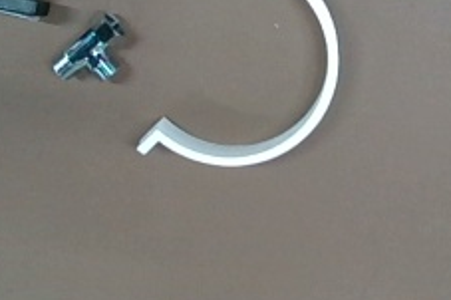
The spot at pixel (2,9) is 0.7 inches above the tabletop.
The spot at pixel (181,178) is 0.0 inches above the tabletop.
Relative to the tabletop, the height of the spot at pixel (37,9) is 0.8 inches.
